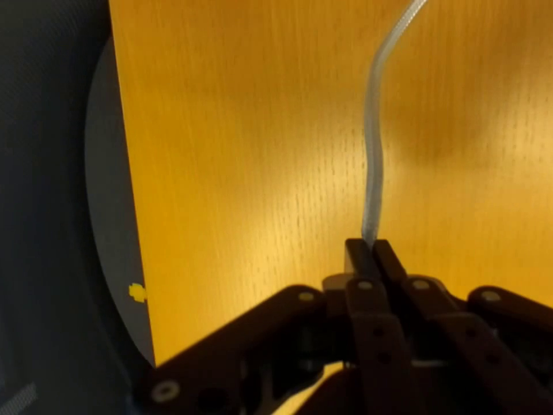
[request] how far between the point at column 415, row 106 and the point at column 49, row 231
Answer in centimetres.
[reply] The distance is about 38.5 cm.
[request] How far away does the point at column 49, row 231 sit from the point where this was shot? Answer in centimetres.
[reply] That's 44.7 cm.
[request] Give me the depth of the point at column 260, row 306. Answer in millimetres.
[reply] Close to 115 mm.
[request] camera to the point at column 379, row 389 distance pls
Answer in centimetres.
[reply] About 7.6 cm.
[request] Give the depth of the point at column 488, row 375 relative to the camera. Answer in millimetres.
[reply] About 81 mm.
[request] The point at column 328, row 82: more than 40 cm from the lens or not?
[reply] No
